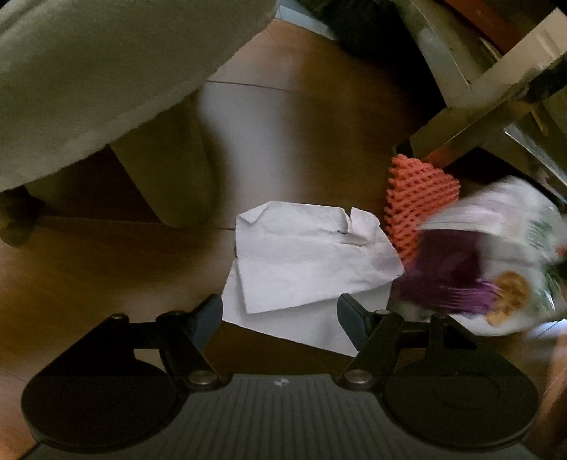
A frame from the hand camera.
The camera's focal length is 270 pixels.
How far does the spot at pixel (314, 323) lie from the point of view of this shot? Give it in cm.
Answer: I'd estimate 18.3 cm.
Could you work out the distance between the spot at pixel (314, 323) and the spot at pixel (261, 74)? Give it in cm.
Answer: 23.0 cm
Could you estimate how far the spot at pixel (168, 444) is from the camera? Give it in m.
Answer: Roughly 0.036 m.
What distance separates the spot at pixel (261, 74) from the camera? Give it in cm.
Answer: Estimated at 22.8 cm.
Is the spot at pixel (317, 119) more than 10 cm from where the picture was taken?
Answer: yes
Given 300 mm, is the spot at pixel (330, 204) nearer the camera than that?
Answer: yes
